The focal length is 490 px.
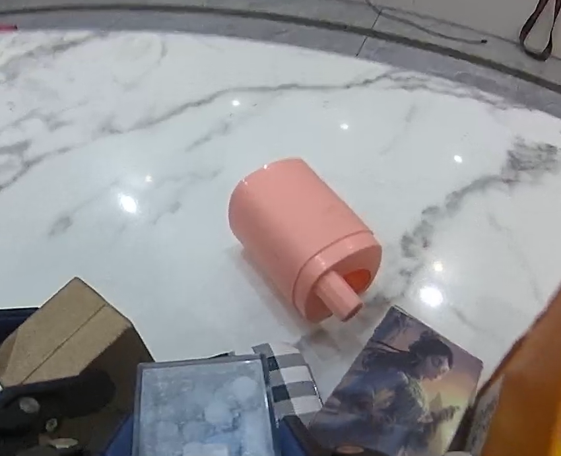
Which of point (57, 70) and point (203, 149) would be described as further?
point (57, 70)

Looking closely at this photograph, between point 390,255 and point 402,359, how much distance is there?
0.092 metres

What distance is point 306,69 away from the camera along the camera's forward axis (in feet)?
1.440

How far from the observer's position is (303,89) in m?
0.416

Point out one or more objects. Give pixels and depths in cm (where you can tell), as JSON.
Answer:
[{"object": "pink cylinder", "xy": [303, 240], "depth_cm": 23.6}, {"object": "checked box", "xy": [292, 384]}, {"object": "white marble table", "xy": [150, 127], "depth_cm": 38.4}, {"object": "picture card", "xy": [402, 390], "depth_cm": 20.2}, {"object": "open orange box", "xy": [540, 390], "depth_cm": 13.3}, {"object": "clear plastic box", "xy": [204, 423]}]

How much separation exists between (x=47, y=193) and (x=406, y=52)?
117.5 centimetres

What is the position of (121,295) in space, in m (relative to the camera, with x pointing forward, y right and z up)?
(0.276, -0.092, -0.039)

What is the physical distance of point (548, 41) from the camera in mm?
1316

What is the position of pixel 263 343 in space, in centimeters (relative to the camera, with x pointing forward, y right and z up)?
(25.4, -0.8, -6.0)

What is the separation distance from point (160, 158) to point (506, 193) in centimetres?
25.4

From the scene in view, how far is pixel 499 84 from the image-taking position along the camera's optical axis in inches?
47.13

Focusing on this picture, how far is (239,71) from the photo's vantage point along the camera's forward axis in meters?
0.439

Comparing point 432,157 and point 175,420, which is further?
point 432,157

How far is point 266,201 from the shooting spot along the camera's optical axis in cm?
25.3

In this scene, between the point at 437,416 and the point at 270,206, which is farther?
the point at 270,206

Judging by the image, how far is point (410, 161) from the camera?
35.3 centimetres

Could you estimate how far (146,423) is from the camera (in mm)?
123

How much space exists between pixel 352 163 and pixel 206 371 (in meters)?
0.241
